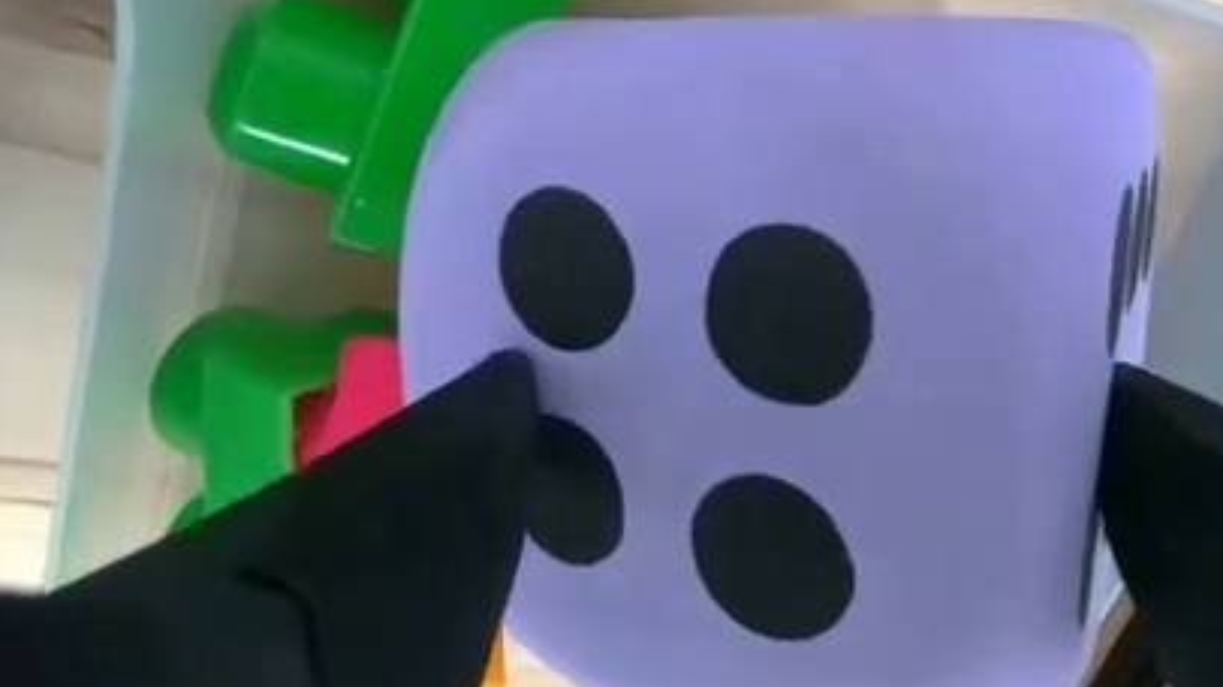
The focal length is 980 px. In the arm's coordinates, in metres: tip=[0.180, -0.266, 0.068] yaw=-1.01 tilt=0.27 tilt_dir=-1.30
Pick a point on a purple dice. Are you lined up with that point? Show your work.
Purple dice: pixel (790, 224)
Going straight down, the gripper lands at: (816, 396)
Gap right in the image ≈ -0.007 m
Gap up in the image ≈ 0.025 m
Image right, in the arm's axes = (cos(yaw), sin(yaw)) = (cos(-1.01), sin(-1.01)) = (0.532, -0.847)
Image up, in the arm's axes = (-sin(yaw), cos(yaw)) = (0.847, 0.532)
Move = gap right × image right + gap up × image up = -0.007 × (0.532, -0.847) + 0.025 × (0.847, 0.532) = (0.017, 0.019) m
Goal = tip + move = (0.180, -0.266) + (0.017, 0.019) = (0.197, -0.247) m
Length of the move = √(0.017² + 0.019²) = 0.025 m
Lined up (within 0.02 m)? 0.025 ≥ 0.02, so no
